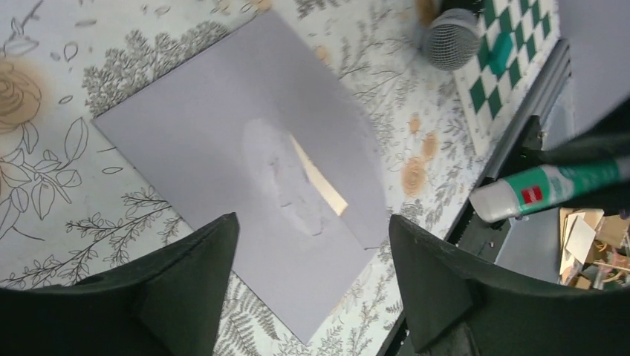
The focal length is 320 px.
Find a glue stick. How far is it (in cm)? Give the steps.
Position in the image: (547, 185)
Endpoints: (545, 164), (558, 203)
Span in pixels = sqrt((558 - 545)**2 + (203 - 164)**2) = 41 px
True span ~ 2.0 cm
Depth = focal length * true span / span in pixels = 320 * 2.0 / 41 = 15.6 cm
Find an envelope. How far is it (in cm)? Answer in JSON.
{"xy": [206, 131], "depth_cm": 18.9}
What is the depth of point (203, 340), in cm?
9.6
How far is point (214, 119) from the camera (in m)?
0.191
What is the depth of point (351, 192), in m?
0.271
